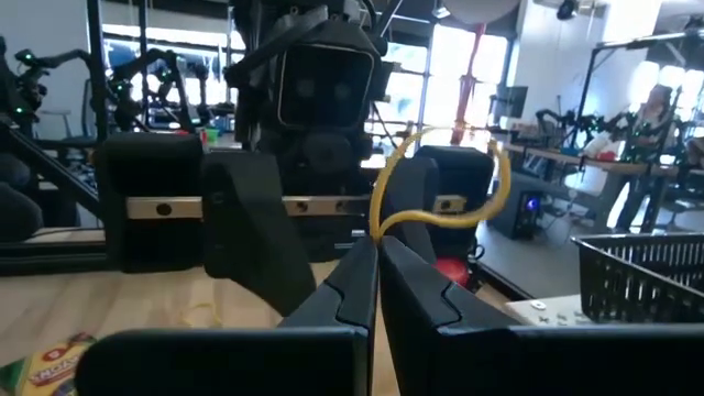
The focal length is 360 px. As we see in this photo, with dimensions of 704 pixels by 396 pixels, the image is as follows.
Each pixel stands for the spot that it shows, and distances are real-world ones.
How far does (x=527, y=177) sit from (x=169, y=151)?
3790 mm

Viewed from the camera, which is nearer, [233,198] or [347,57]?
[233,198]

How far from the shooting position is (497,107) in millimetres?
4090

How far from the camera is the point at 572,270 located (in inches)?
107.50

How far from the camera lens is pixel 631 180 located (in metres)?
3.01

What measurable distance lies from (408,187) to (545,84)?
4.62m

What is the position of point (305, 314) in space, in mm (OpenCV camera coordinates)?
(-8, 21, 62)

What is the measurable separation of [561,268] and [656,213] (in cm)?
115.0

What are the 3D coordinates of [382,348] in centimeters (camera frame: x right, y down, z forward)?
(3.7, 17.2, 40.2)

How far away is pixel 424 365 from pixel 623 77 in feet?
14.88

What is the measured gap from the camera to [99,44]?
1.36 metres

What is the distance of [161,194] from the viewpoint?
5.94 inches

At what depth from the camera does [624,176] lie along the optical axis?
301.1 cm

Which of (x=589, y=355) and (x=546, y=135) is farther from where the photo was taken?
(x=546, y=135)

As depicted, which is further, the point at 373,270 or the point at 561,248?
the point at 561,248

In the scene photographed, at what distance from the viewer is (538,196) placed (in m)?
3.29

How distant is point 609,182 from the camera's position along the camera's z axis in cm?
299.4

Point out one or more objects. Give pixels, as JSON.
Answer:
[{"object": "thin yellow rubber band", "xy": [441, 175]}]
